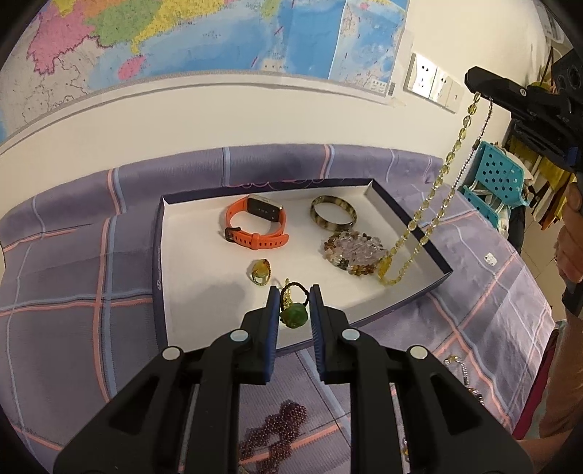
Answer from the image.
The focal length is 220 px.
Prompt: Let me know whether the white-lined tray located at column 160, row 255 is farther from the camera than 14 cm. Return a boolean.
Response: True

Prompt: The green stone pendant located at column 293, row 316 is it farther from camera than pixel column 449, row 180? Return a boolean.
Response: False

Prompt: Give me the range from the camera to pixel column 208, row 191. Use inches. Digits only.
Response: 9.5

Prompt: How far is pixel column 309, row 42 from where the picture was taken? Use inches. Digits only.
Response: 8.9

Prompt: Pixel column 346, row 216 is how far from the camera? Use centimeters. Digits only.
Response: 29.3

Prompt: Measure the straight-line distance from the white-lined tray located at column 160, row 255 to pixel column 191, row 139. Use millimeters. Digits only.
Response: 177

